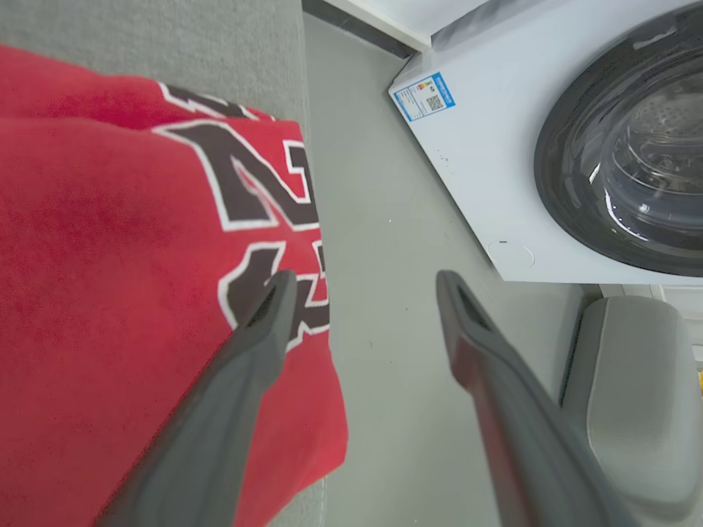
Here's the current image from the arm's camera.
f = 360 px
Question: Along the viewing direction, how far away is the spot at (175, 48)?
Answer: around 0.138 meters

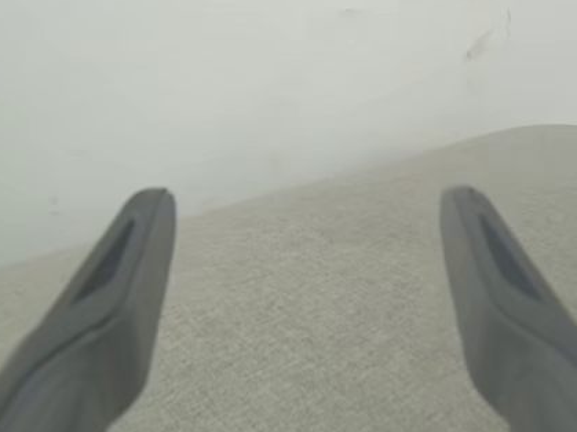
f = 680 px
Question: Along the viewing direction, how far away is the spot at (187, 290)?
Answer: around 0.304 meters

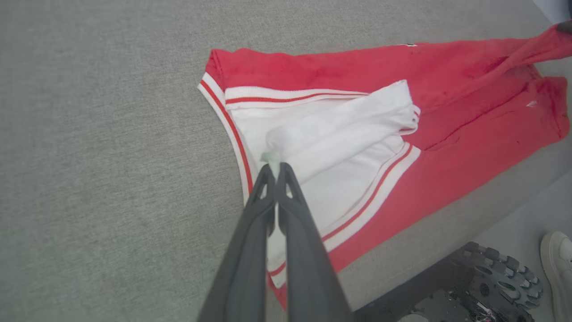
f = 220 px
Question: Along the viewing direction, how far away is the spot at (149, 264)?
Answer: around 0.144 meters

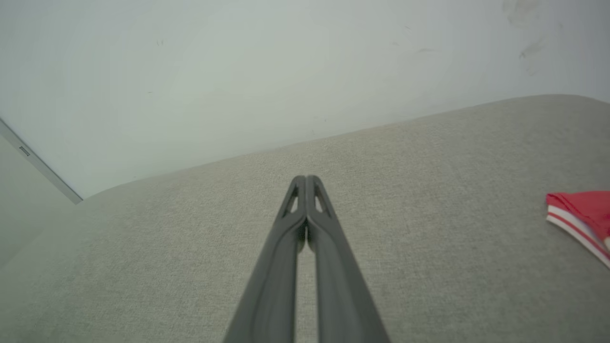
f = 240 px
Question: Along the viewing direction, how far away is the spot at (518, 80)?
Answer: around 0.473 meters

